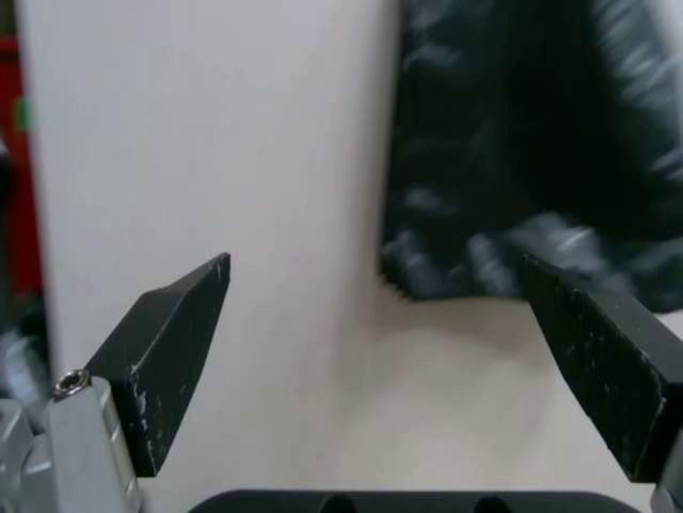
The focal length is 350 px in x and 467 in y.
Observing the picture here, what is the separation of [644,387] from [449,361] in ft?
1.393

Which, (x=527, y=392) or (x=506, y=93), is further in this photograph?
(x=527, y=392)

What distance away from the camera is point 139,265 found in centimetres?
43.8

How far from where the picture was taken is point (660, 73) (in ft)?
1.045

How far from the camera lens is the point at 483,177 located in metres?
0.359

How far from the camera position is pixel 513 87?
0.344m

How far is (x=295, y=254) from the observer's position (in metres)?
0.445

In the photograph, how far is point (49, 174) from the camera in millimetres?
408

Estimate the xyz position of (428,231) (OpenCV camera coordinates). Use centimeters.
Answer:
(9.1, -2.0, 37.0)

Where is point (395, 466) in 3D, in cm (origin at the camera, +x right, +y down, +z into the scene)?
(7.8, 23.0, 50.8)

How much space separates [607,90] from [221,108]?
0.398 metres

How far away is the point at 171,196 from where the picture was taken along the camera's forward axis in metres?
0.422

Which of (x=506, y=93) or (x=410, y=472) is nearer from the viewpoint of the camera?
(x=506, y=93)

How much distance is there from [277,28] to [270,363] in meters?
0.312

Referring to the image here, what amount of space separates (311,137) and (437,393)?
313mm

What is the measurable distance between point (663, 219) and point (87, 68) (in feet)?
1.993

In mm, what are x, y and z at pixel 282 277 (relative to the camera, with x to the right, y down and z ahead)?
(-79, 20, 450)

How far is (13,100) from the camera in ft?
1.737

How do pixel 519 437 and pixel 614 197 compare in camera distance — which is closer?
pixel 614 197

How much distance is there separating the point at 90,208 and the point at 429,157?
403mm

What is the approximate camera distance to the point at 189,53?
0.386m
